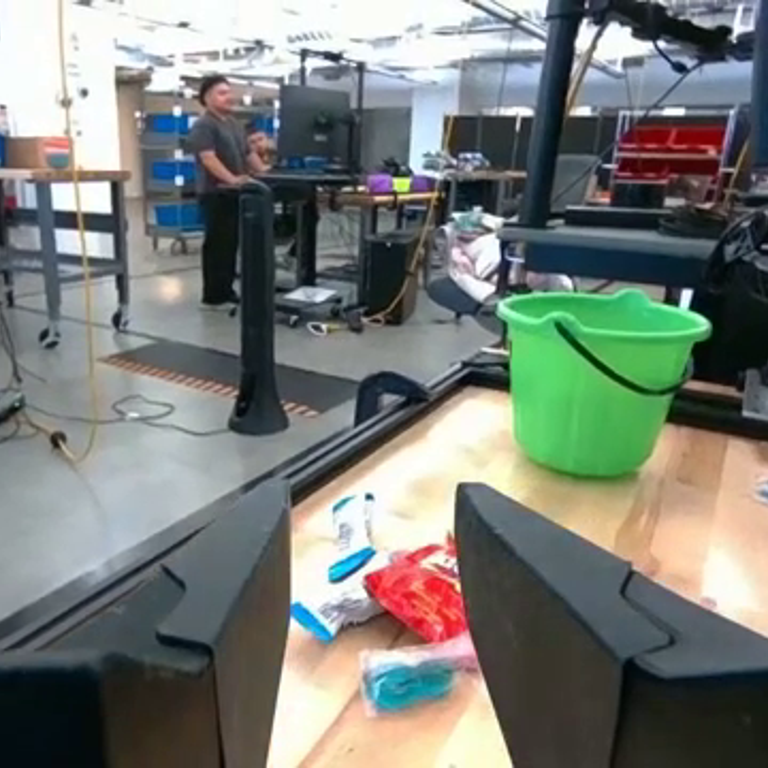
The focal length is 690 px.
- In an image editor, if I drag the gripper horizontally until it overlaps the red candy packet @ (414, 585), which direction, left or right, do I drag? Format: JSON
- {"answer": "right"}
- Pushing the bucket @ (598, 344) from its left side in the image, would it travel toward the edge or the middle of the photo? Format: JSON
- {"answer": "the edge"}
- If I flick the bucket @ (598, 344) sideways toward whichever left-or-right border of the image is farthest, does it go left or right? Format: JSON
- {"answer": "left"}
